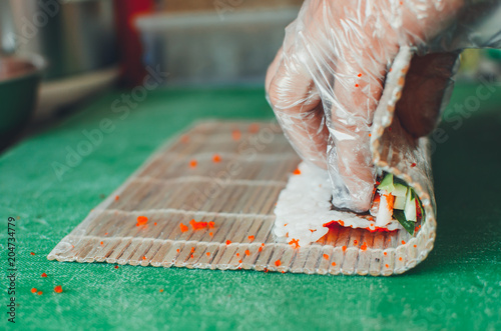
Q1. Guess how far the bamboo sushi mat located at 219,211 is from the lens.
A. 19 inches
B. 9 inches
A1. A

